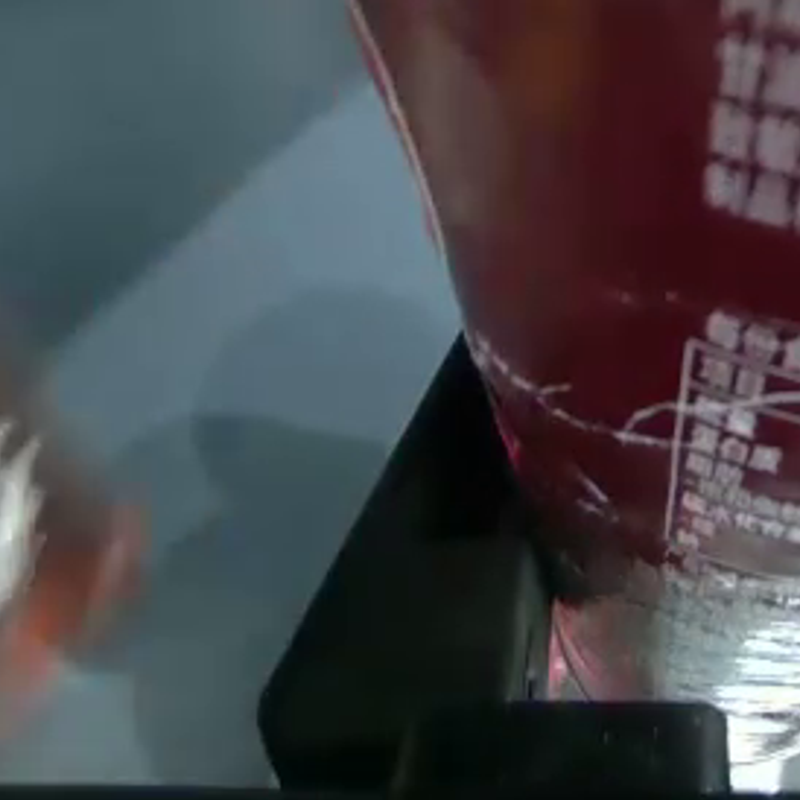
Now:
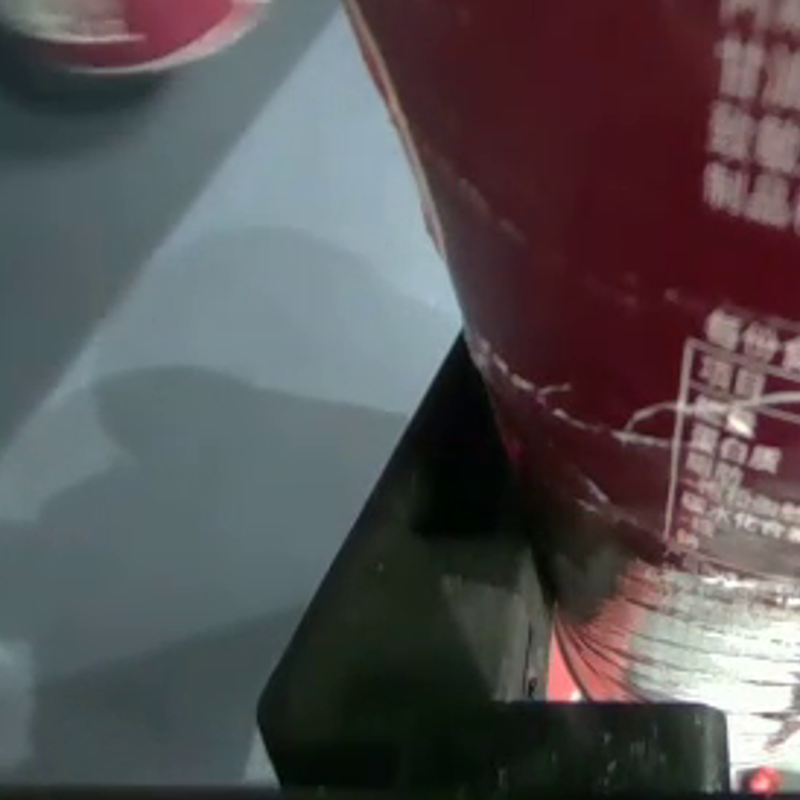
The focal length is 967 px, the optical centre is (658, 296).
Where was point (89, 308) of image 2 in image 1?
[316, 98]
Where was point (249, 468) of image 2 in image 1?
[412, 213]
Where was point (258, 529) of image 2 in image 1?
[413, 250]
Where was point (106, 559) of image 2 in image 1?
[310, 244]
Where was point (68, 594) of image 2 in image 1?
[283, 259]
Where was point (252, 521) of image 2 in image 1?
[409, 244]
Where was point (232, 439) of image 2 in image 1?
[402, 194]
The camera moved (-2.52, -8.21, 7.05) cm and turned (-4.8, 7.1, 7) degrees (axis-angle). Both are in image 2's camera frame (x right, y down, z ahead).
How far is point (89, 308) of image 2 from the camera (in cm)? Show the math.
In image 1: (316, 98)
Lens distortion: small
With the camera's turn undone = (316, 98) rotated by (4.8, -7.1, -7) degrees = (137, 53)
Parallax in y = 53 - 308 = -255 px
Pixels from centre = 53 - 296 = -243 px
Depth = (focal length × move down - pixels from centre × move ahead) / parallax = (967 × (-8.21) - (-243) × 7.05) / (-255) = (-7939.07 - (-1713.15)) / (-255) = -6225.92 / (-255) = 24.4 cm
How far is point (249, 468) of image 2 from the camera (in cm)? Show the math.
In image 1: (412, 213)
Lens distortion: small
With the camera's turn undone = (412, 213) rotated by (4.8, -7.1, -7) degrees = (263, 165)
Parallax in y = 165 - 468 = -303 px
Pixels from centre = 165 - 296 = -131 px
Depth = (focal length × move down - pixels from centre × move ahead) / parallax = (967 × (-8.21) - (-131) × 7.05) / (-303) = (-7939.07 - (-923.55)) / (-303) = -7015.52 / (-303) = 23.2 cm
